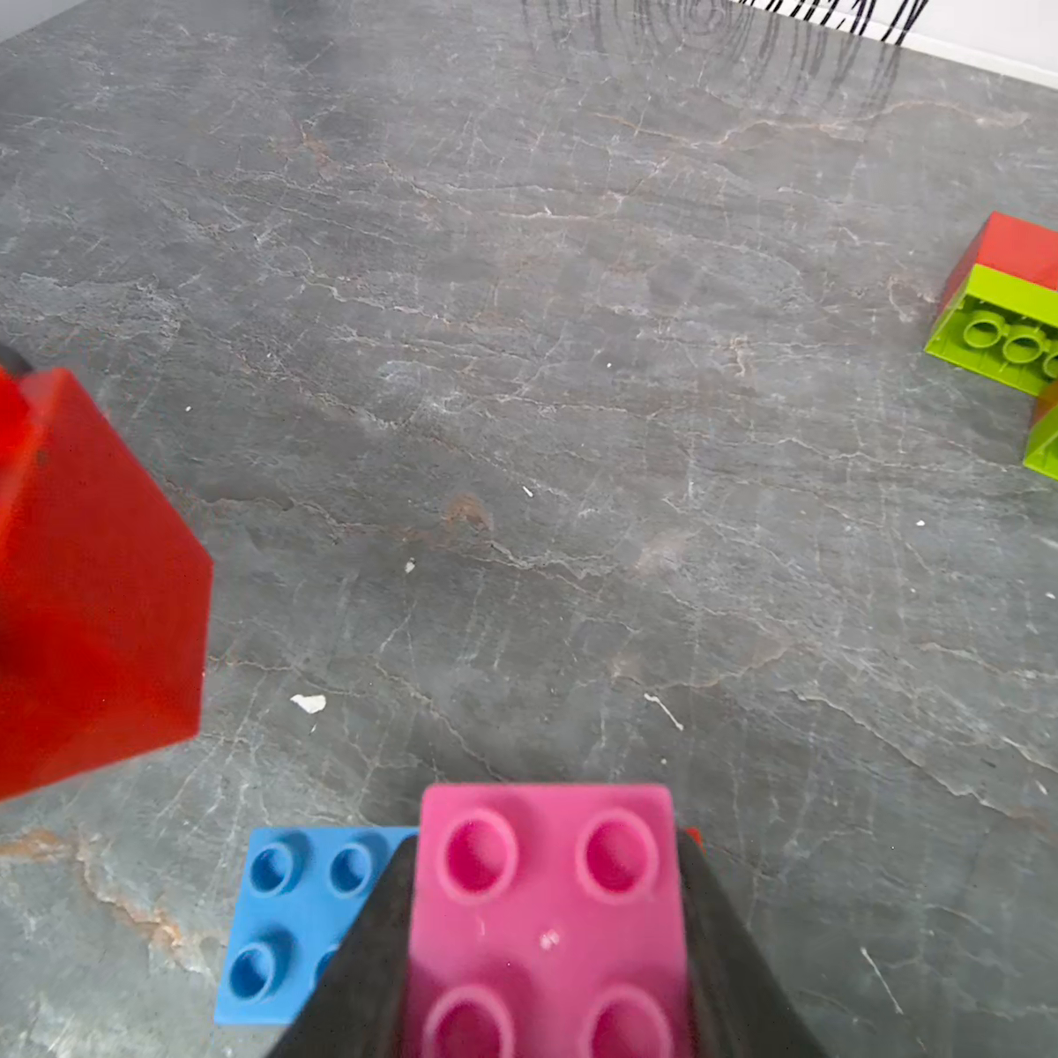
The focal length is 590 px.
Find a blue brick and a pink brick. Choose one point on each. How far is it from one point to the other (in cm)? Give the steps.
Blue brick: at (309, 872), depth: about 11.9 cm
Pink brick: at (545, 945), depth: about 6.5 cm
Offset in the image plane: about 5.2 cm
Depth offset = 11.9 - 6.5 = 5.4 cm
Straight-line distance = sqrt(offset in the image plane^2 + depth offset^2) = sqrt(5.2^2 + 5.4^2) = 7.5 cm
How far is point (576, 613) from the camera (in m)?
0.210
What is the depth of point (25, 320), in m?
0.279
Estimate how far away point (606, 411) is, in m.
0.252
